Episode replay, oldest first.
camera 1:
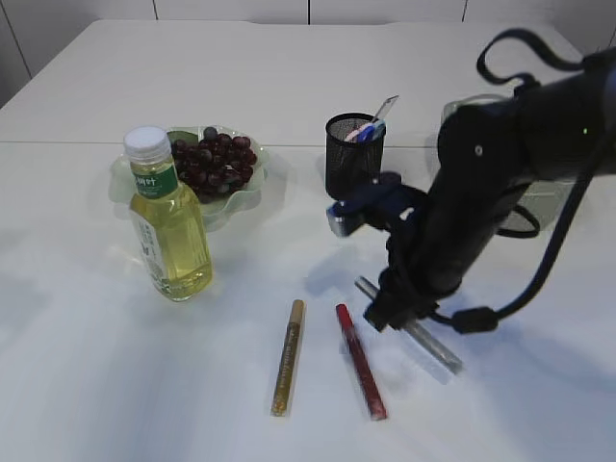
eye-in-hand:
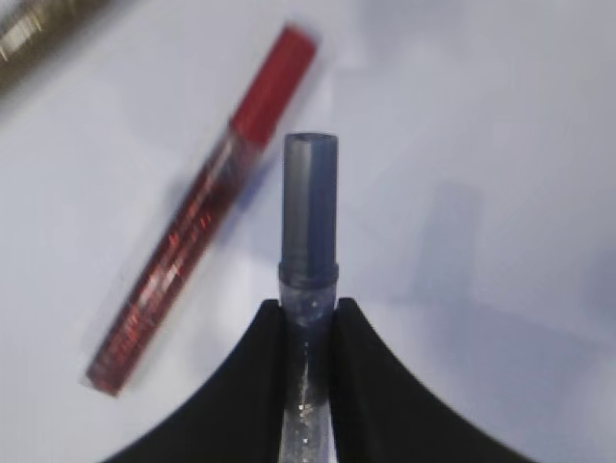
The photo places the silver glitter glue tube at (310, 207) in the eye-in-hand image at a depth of 9.7 cm.
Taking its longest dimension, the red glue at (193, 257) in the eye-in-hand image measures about 14.6 cm.
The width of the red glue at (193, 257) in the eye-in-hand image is 1.6 cm.
